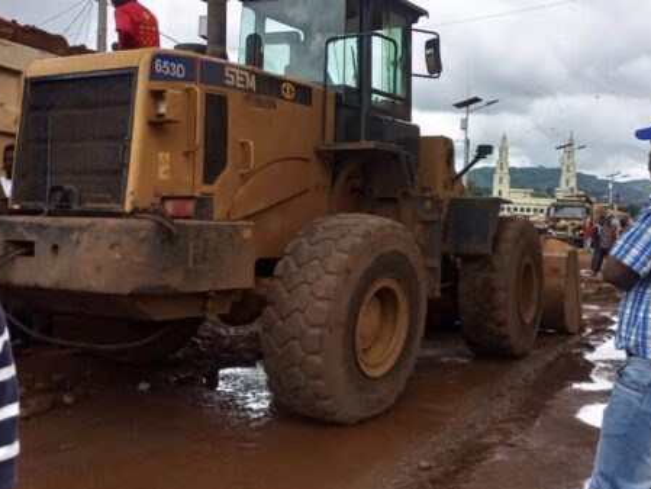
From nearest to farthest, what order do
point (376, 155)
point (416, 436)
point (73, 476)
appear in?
point (73, 476) < point (416, 436) < point (376, 155)

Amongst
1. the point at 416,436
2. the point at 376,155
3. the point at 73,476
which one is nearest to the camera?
the point at 73,476

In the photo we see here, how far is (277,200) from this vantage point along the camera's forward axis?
574 cm

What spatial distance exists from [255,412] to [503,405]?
1.84 meters

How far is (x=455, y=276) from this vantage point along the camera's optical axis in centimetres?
800

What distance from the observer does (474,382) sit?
693 cm

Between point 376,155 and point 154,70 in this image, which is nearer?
point 154,70

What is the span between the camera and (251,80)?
5495 mm

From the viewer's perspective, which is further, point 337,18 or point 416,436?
point 337,18

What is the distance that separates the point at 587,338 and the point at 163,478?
6.29 metres

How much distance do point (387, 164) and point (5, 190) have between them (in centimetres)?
278

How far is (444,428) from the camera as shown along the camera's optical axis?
215 inches

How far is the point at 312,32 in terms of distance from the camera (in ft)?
20.9

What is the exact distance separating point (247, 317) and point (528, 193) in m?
73.3

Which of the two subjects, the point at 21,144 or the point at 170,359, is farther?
the point at 170,359

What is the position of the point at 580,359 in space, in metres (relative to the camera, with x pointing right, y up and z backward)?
(2.50, -1.12, -8.15)

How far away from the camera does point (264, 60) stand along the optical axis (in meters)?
6.50

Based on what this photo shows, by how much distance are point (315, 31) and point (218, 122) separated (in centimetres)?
152

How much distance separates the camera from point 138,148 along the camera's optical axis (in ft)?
16.4

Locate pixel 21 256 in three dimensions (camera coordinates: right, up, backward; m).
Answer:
(-1.63, -0.06, -4.63)

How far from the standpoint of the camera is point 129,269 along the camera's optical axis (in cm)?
433

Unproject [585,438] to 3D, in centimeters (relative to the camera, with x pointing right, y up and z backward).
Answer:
(166, -124, -531)

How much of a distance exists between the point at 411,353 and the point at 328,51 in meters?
2.31
